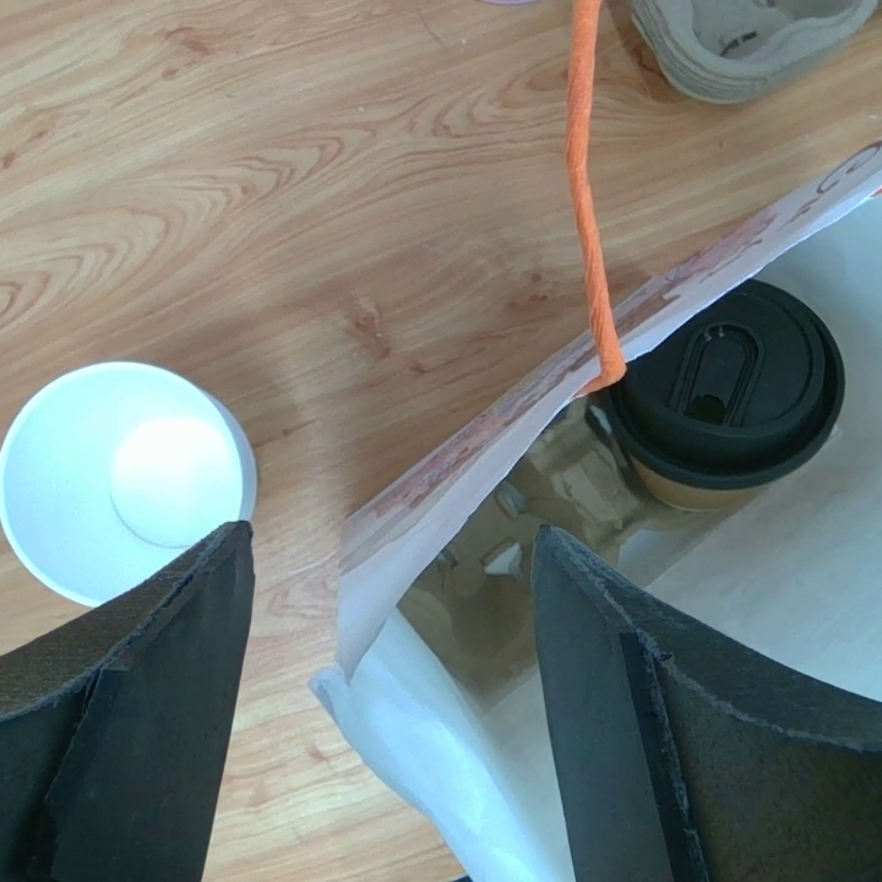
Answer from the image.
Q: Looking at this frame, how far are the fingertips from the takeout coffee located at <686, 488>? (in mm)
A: 202 mm
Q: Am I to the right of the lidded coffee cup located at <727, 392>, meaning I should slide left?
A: no
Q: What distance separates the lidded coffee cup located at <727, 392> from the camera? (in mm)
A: 303 mm
